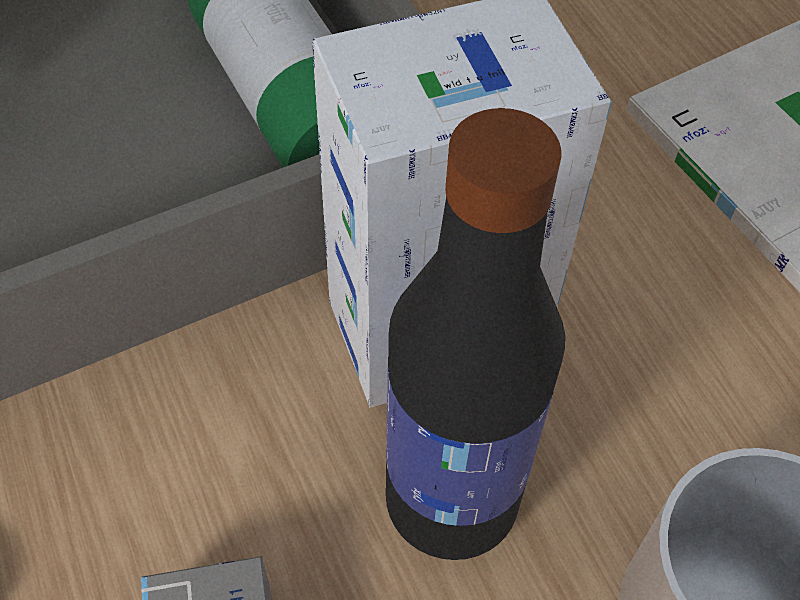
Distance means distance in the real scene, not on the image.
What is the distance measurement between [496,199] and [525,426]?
0.11 meters

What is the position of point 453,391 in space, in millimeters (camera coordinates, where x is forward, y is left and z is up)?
(337, -17, -29)

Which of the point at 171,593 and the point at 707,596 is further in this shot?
the point at 707,596

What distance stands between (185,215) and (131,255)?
0.095 feet

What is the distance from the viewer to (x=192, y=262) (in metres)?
0.48

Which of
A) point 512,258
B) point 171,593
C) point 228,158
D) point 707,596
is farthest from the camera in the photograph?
point 228,158

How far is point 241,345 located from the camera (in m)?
0.51

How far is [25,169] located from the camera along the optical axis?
1.864ft

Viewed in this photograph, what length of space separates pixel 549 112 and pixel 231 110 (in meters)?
0.28

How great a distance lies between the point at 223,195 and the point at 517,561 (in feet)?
0.68

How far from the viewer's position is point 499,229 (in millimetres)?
284

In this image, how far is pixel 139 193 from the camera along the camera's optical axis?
0.56 m

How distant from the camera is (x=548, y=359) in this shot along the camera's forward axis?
341 mm

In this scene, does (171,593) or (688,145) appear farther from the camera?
(688,145)

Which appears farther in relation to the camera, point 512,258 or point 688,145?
point 688,145

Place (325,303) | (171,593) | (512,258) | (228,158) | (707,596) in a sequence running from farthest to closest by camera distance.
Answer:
(228,158) > (325,303) > (707,596) > (171,593) > (512,258)

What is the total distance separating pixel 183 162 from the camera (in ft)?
1.88

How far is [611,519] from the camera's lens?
0.47 m

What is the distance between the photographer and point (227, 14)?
563mm

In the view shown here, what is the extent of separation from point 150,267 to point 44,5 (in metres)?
0.26

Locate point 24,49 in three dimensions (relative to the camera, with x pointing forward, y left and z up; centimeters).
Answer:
(61.9, 22.1, 14.7)

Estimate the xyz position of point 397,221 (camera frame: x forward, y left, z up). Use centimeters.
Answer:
(38.2, 0.1, 2.9)

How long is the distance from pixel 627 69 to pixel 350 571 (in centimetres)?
34.3
